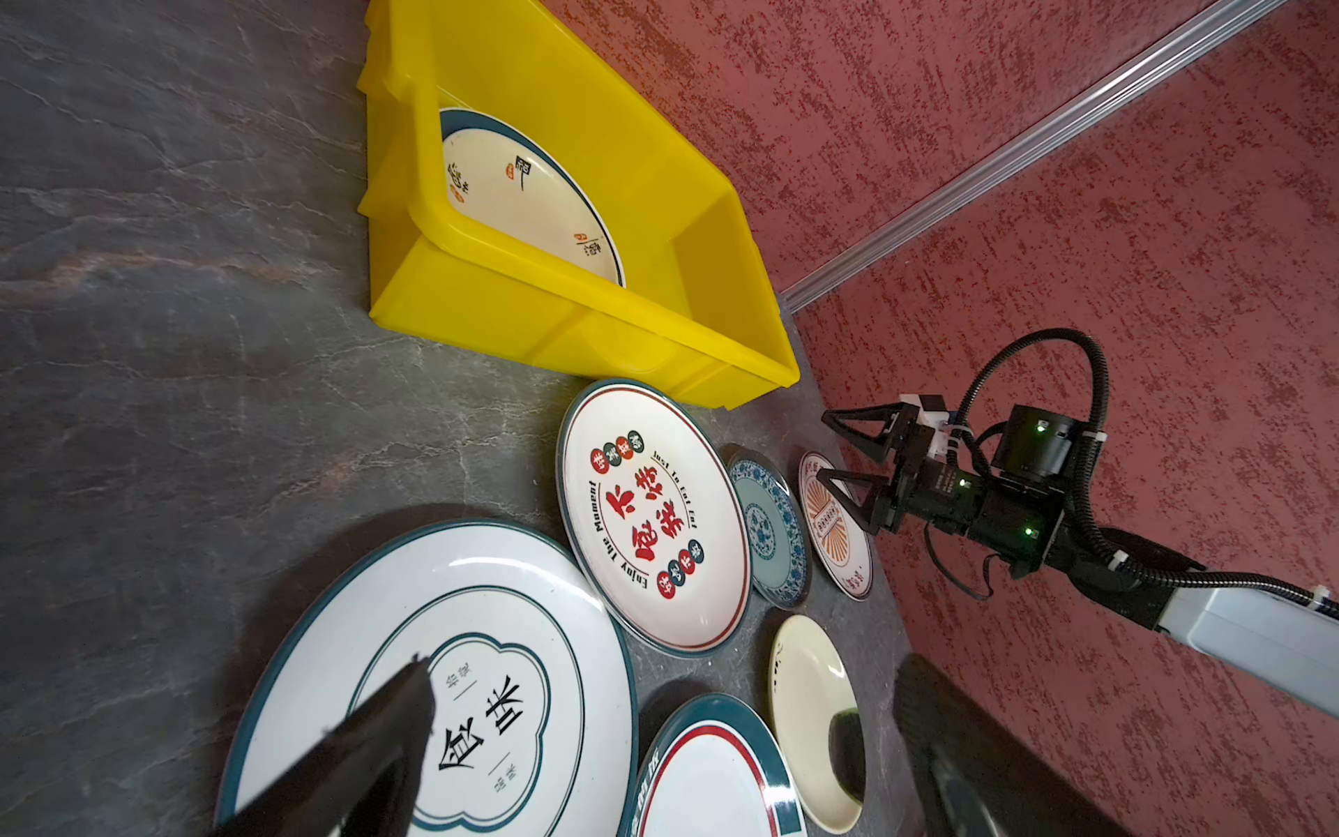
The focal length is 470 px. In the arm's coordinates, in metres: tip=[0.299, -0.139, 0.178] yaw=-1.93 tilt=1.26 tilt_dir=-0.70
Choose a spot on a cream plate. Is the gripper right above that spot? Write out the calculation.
Cream plate: pixel (476, 597)
Spot straight below the gripper: (351, 749)
Offset right in the picture: about 0.036 m
Offset up in the picture: about 0.063 m
Picture right, in the arm's axes = (cos(yaw), sin(yaw)) = (cos(-1.93), sin(-1.93)) = (-0.352, -0.936)
Picture up, in the arm's axes = (-sin(yaw), cos(yaw)) = (0.936, -0.352)
Move = offset right * picture right + offset up * picture up = 0.036 * (-0.352, -0.936) + 0.063 * (0.936, -0.352) = (0.046, -0.056) m
New position = tip + move = (0.299, -0.139) + (0.046, -0.056) = (0.345, -0.195) m
Distance to move = sqrt(0.046^2 + (-0.056)^2) = 0.072 m
Lined up (within 0.02 m)? 0.072 >= 0.02, so no
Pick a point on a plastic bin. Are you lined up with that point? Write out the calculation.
Plastic bin: pixel (690, 333)
Spot straight below the gripper: (351, 749)
Offset right in the picture: about 0.105 m
Offset up in the picture: about 0.227 m
Picture right, in the arm's axes = (cos(yaw), sin(yaw)) = (cos(-1.93), sin(-1.93)) = (-0.352, -0.936)
Picture up, in the arm's axes = (-sin(yaw), cos(yaw)) = (0.936, -0.352)
Move = offset right * picture right + offset up * picture up = 0.105 * (-0.352, -0.936) + 0.227 * (0.936, -0.352) = (0.176, -0.178) m
New position = tip + move = (0.299, -0.139) + (0.176, -0.178) = (0.475, -0.317) m
Distance to move = sqrt(0.176^2 + (-0.178)^2) = 0.250 m
Lined up (within 0.02 m)? 0.250 >= 0.02, so no
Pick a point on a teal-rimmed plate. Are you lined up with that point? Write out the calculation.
Teal-rimmed plate: pixel (713, 780)
Spot straight below the gripper: (351, 749)
Offset right in the picture: about 0.226 m
Offset up in the picture: about -0.006 m
Picture right, in the arm's axes = (cos(yaw), sin(yaw)) = (cos(-1.93), sin(-1.93)) = (-0.352, -0.936)
Picture up, in the arm's axes = (-sin(yaw), cos(yaw)) = (0.936, -0.352)
Move = offset right * picture right + offset up * picture up = 0.226 * (-0.352, -0.936) + (-0.006) * (0.936, -0.352) = (-0.085, -0.209) m
New position = tip + move = (0.299, -0.139) + (-0.085, -0.209) = (0.214, -0.348) m
Distance to move = sqrt((-0.085)^2 + (-0.209)^2) = 0.226 m
Lined up (within 0.02 m)? 0.226 >= 0.02, so no
